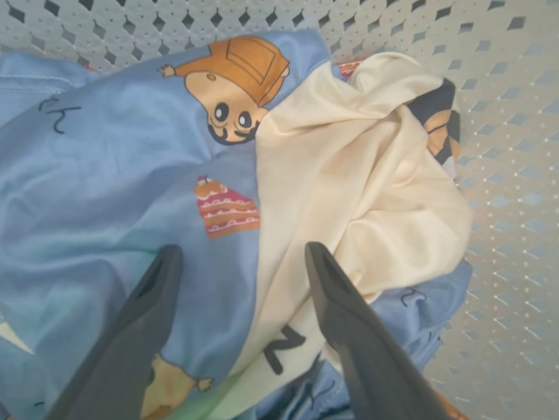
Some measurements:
### The point at [186, 183] — depth?
8.3 centimetres.

### what depth is the point at [355, 120] at
12.4 centimetres.

### I want to know how far the point at [298, 215] is from the point at [355, 120].
5.3 centimetres.

### Please tell me the depth of the point at [298, 215] as seen from the camera.
9.2 centimetres.

### Is the separation between the point at [224, 166] and the camera under 21 centimetres?
Yes.

